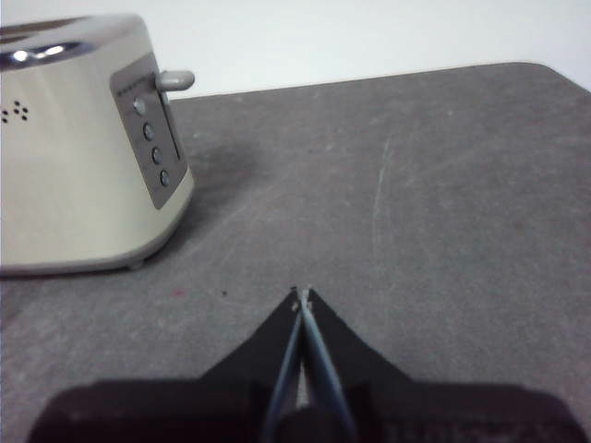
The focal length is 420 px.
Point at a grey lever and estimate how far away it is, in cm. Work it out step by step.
Position in the image: (171, 80)
Endpoints: (155, 81), (194, 81)
Size in the image = 194 - 155 = 39 px
Actual size: about 3.1 cm
Distance = focal length * actual size / size in the image = 420 * 3.1 / 39 = 33.4 cm
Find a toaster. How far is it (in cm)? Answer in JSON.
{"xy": [97, 179], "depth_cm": 30.3}
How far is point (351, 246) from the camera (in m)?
0.350
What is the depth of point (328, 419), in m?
0.080
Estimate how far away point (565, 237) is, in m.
0.326
